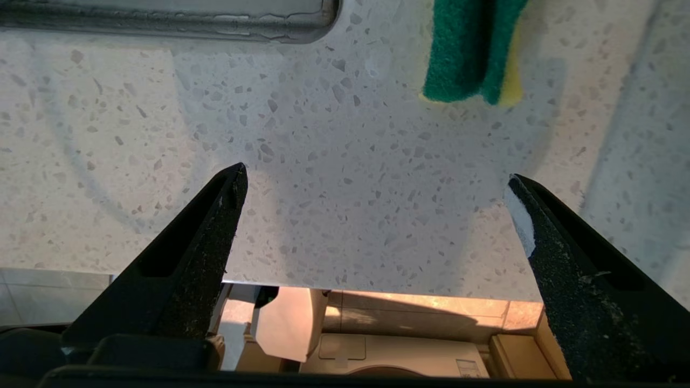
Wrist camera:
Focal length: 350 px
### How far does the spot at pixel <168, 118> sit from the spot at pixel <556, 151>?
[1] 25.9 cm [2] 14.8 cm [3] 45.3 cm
[2]

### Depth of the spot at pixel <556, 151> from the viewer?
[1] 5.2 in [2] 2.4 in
[1]

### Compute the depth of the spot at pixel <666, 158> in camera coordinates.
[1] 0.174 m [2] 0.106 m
[2]

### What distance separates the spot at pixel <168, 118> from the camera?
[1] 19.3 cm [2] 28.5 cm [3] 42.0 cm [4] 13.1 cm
[4]

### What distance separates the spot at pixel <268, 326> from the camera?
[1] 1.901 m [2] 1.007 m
[2]

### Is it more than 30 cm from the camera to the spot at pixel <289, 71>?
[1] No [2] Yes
[1]

